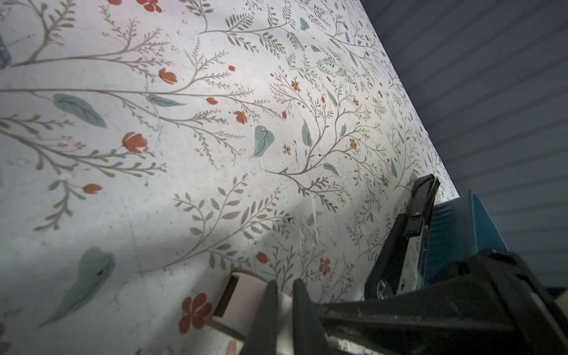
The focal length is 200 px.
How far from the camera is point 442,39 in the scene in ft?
1.734

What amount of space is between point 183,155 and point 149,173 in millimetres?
22

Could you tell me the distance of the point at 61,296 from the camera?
80 millimetres

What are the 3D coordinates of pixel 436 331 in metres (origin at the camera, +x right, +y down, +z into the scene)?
(0.070, 0.066, 0.091)

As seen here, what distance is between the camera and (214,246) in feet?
0.400

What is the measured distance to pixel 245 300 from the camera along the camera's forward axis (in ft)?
0.326

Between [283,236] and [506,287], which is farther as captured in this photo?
[283,236]

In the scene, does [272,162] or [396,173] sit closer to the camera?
[272,162]

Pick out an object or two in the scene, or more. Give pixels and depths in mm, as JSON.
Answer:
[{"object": "stapler", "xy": [243, 303], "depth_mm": 99}]

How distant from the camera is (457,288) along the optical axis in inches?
3.55

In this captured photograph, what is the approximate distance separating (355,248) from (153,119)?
20.0 cm

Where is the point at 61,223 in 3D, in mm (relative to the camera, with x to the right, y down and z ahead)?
(-97, 19, 87)

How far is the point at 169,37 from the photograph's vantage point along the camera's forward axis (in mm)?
150

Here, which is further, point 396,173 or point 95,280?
point 396,173

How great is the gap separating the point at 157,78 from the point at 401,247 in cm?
28.4

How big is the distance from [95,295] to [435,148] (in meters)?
0.684

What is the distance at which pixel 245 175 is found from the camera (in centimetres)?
15.2

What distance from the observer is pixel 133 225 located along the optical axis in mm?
101
